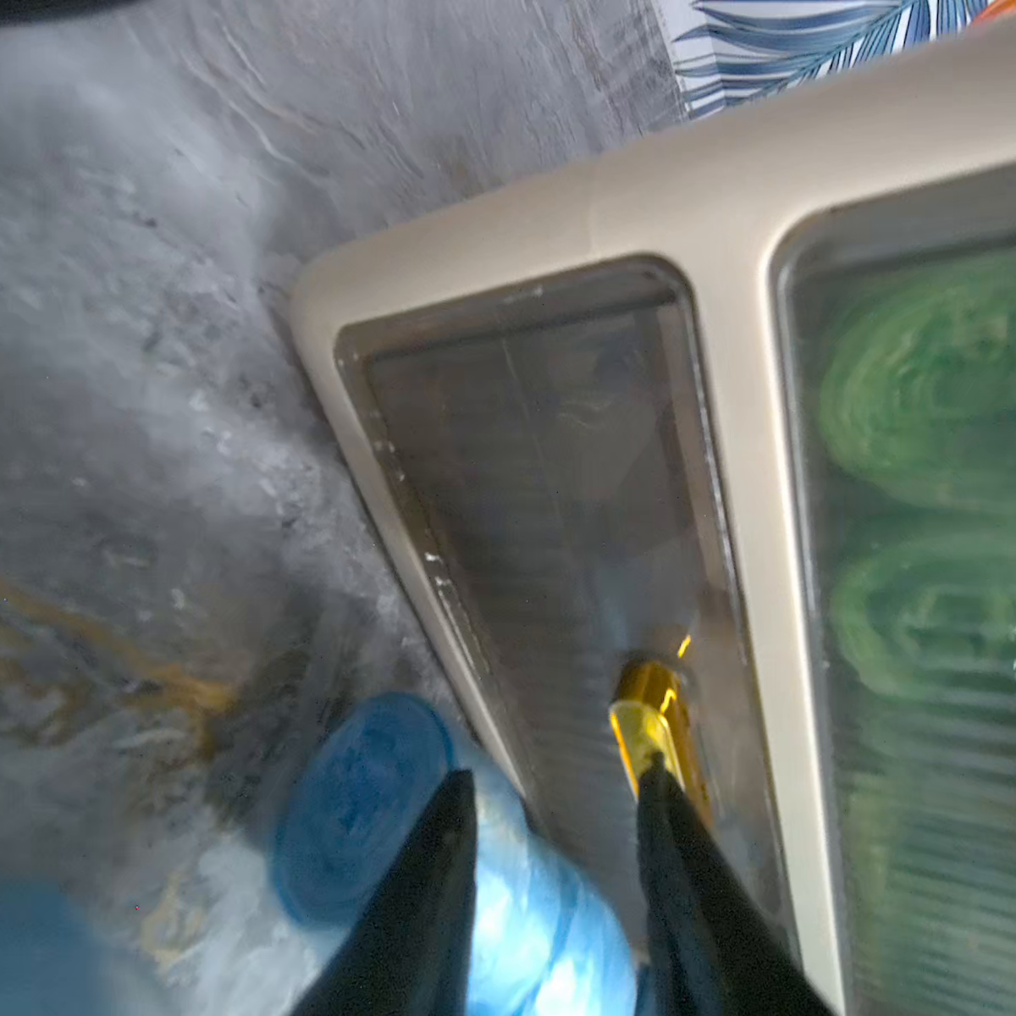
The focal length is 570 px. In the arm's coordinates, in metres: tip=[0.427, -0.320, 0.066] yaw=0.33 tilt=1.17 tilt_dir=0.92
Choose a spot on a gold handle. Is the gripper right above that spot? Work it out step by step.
Gold handle: at (649, 714)
Going straight down, the gripper lands at: (363, 755)
Error right in the picture ≈ 0.009 m
Error up in the picture ≈ 0.013 m
Picture right, in the arm's axes = (cos(yaw), sin(yaw)) = (cos(0.33), sin(0.33)) = (0.946, 0.324)
Picture up, in the arm's axes = (-sin(yaw), cos(yaw)) = (-0.324, 0.946)
Move = error right · picture right + error up · picture up = 0.009 · (0.946, 0.324) + 0.013 · (-0.324, 0.946) = (0.004, 0.015) m
Target = tip + move = (0.427, -0.320) + (0.004, 0.015) = (0.431, -0.305) m
Distance to move = √(0.004² + 0.015²) = 0.016 m
Lined up (within 0.02 m)? 0.016 < 0.02, so yes
